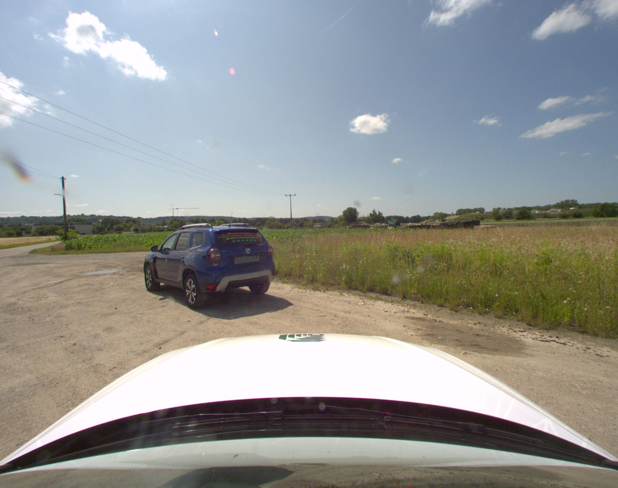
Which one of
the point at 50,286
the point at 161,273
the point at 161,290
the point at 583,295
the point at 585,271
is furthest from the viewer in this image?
the point at 50,286

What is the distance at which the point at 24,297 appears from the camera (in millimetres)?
6786

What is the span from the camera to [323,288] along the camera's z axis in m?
6.88

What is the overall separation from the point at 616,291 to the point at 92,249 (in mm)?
25274

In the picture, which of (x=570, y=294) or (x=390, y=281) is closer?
(x=570, y=294)

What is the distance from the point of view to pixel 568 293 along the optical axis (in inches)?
194

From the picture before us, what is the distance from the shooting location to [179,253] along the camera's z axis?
243 inches

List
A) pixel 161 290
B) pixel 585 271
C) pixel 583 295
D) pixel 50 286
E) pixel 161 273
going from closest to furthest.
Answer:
pixel 583 295 → pixel 585 271 → pixel 161 273 → pixel 161 290 → pixel 50 286

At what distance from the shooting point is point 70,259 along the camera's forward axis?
16007 millimetres

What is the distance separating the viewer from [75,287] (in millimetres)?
7819

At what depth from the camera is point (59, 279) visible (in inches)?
364

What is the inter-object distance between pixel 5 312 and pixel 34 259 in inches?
578

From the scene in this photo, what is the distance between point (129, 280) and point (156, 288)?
79.7 inches

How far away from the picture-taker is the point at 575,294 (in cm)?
466

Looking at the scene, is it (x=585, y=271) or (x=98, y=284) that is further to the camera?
(x=98, y=284)

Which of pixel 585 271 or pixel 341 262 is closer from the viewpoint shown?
pixel 585 271

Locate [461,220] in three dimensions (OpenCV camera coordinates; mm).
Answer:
(30491, -4791, 57277)

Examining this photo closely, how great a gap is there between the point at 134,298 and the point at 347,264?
5.35 meters

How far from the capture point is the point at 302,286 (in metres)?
7.50

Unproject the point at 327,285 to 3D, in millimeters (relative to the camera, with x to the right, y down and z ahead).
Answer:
(452, 1017, 7131)

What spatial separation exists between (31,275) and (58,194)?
101 feet

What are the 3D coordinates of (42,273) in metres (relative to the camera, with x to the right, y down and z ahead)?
(-10.35, 1.13, 10.43)

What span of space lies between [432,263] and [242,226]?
4677 mm
